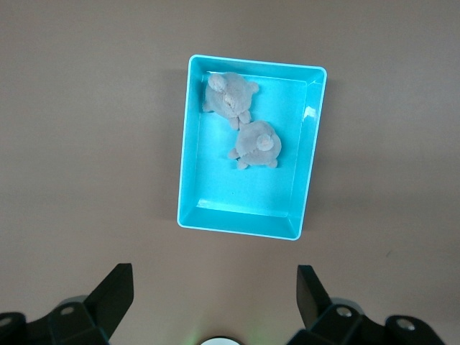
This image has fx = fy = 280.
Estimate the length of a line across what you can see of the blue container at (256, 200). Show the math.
True size ≈ 24.4 cm
Edge pixels: (183, 141), (313, 154)
Size in the image = √((313 - 183)² + (154 - 141)²) = 131 px
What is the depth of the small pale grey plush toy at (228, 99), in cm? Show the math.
True size ≈ 8.5 cm
Edge pixels: (224, 117), (236, 73)
Size in the image = √((236 - 224)² + (117 - 73)²) = 46 px
Depth = focal length × true size / size in the image = 280 × 8.5 / 46 = 51.7 cm
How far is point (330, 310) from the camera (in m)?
0.108
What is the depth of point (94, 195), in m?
0.647
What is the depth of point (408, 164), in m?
0.600
